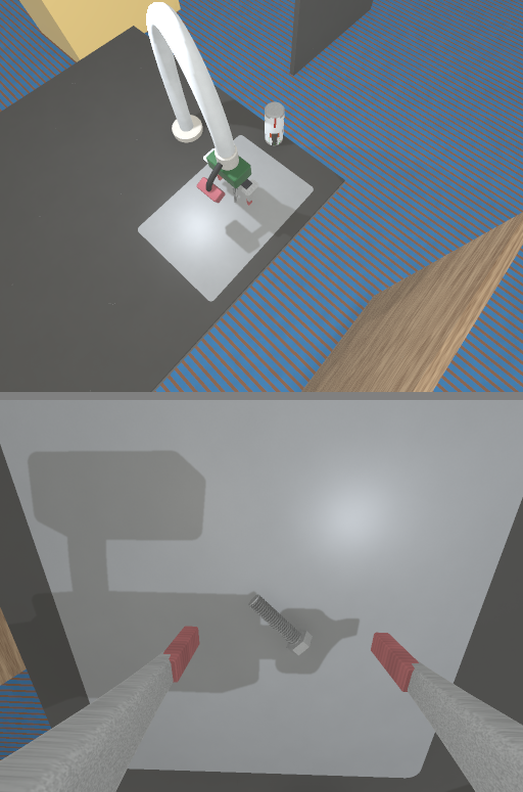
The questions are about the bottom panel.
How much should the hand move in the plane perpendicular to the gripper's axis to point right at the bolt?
Left 0.001 m, up 0.003 m.

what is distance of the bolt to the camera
0.137 m.

